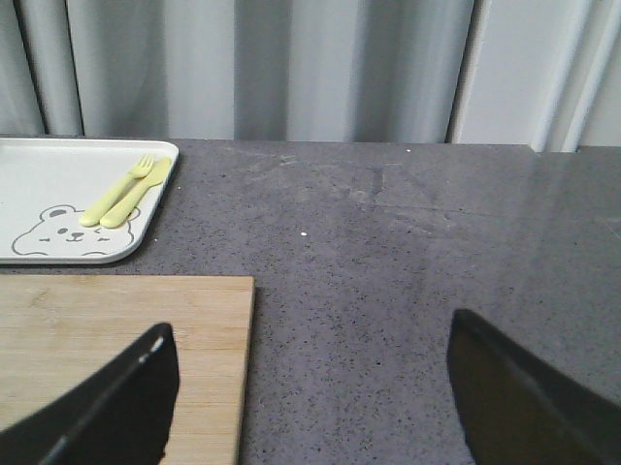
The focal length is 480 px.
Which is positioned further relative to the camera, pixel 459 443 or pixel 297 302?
pixel 297 302

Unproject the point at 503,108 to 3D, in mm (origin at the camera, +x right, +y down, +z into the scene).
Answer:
(280, -163, 689)

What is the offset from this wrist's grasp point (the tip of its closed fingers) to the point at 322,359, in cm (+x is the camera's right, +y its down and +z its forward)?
(0.9, 7.5, 25.3)

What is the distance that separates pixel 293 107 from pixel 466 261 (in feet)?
1.158

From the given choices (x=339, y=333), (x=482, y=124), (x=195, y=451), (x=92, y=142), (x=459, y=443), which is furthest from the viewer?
(x=482, y=124)

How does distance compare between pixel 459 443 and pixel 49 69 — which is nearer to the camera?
pixel 459 443

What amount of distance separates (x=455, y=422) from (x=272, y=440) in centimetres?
12.5

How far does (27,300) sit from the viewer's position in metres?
0.388

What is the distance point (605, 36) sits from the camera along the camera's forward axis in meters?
0.616

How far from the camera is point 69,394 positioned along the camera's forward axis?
0.083m

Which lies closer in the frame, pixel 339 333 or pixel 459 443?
pixel 459 443

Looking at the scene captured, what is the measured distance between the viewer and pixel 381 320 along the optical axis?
40.8 cm

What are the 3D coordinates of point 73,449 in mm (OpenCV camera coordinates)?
(-33, 33, 69)

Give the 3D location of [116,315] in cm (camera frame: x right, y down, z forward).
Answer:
(-15.0, 7.4, 37.9)

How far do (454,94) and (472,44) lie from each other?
7.0 cm

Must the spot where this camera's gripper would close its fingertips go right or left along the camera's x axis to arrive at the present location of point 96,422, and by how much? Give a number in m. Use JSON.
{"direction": "left", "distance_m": 0.036}

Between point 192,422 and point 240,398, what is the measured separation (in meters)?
0.034

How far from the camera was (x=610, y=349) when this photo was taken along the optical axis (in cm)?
39.1

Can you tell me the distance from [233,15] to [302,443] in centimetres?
53.5

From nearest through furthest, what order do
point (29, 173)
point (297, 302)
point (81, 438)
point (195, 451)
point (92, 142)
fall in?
point (81, 438) < point (195, 451) < point (297, 302) < point (29, 173) < point (92, 142)

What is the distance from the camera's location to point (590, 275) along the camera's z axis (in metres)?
0.470

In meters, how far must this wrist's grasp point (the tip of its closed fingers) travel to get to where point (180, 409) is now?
0.231

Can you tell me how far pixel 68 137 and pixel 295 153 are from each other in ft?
1.075

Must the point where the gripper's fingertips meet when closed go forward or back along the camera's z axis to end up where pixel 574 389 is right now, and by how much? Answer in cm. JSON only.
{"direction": "back", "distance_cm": 3.8}

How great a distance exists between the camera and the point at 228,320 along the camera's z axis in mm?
379

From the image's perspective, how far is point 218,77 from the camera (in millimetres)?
680

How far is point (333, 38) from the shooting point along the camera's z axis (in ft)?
2.129
